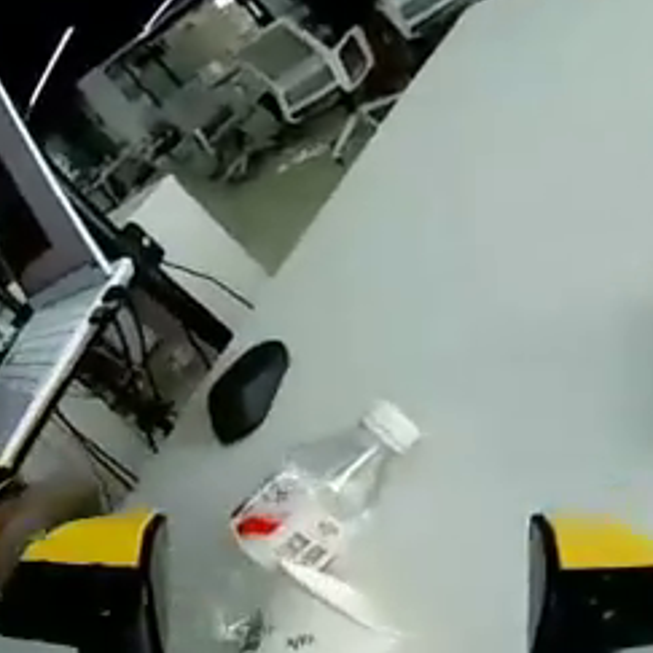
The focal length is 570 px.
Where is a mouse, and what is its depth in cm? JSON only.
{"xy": [245, 388], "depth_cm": 45.8}
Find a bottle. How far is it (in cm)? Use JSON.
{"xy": [315, 493], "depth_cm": 28.0}
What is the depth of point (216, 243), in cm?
209.4
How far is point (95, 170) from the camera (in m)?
5.06
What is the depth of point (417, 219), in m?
0.53
